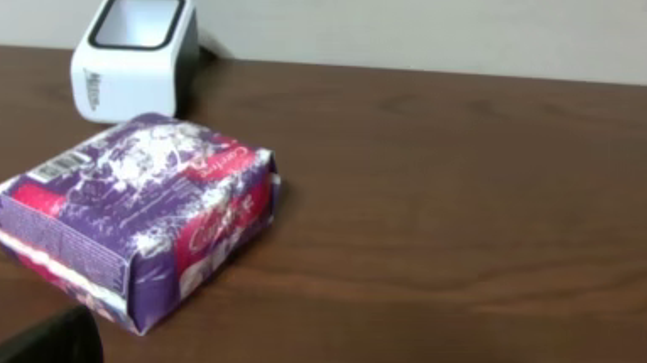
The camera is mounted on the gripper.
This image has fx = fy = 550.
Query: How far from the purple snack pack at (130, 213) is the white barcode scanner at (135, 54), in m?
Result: 0.21 m
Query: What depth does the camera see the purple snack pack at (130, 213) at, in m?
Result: 0.29 m
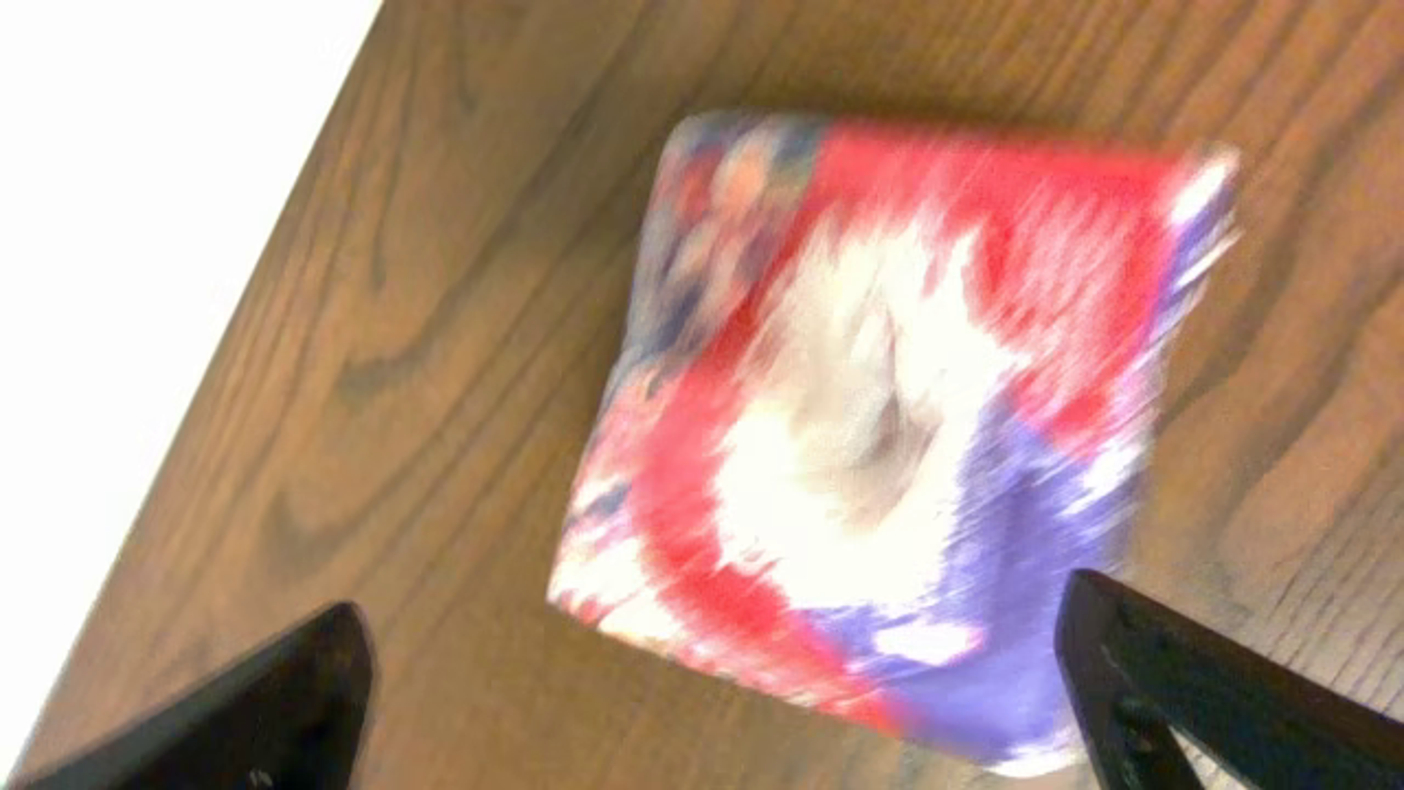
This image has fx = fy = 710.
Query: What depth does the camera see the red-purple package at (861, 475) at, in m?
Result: 0.15 m
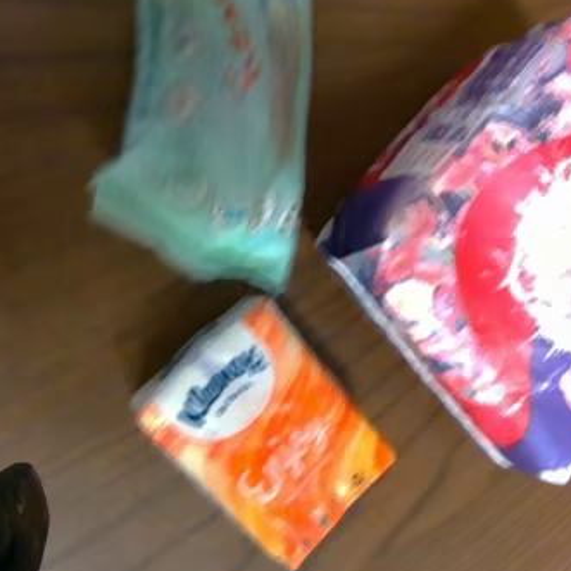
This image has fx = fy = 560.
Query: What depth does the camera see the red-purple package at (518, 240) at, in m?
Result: 0.17 m
